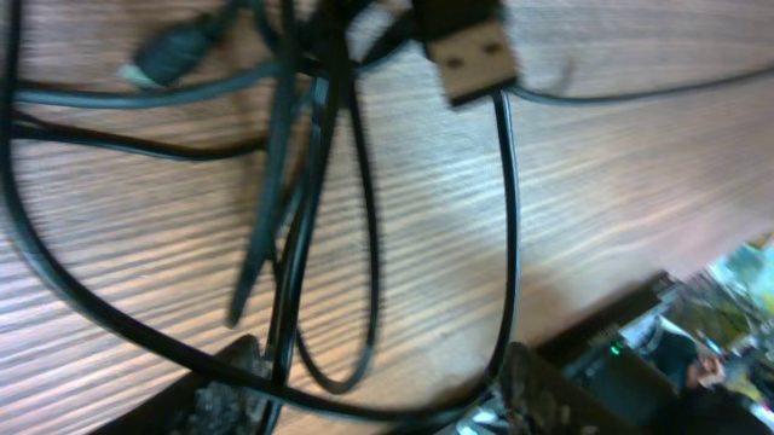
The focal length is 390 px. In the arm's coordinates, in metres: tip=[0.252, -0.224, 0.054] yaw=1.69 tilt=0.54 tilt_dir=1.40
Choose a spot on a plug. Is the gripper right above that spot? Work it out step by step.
Plug: pixel (463, 35)
Going straight down, the gripper lands at: (294, 221)
Error right in the picture ≈ 0.025 m
Error up in the picture ≈ 0.068 m
Picture right, in the arm's axes = (cos(yaw), sin(yaw)) = (cos(1.69), sin(1.69)) = (-0.119, 0.993)
Picture up, in the arm's axes = (-sin(yaw), cos(yaw)) = (-0.993, -0.119)
Move = error right × picture right + error up × picture up = 0.025 × (-0.119, 0.993) + 0.068 × (-0.993, -0.119) = (-0.070, 0.017) m
Target = tip + move = (0.252, -0.224) + (-0.070, 0.017) = (0.182, -0.207) m
Length of the move = √((-0.070)² + 0.017²) = 0.072 m
Lined up (within 0.02 m)? 0.072 ≥ 0.02, so no
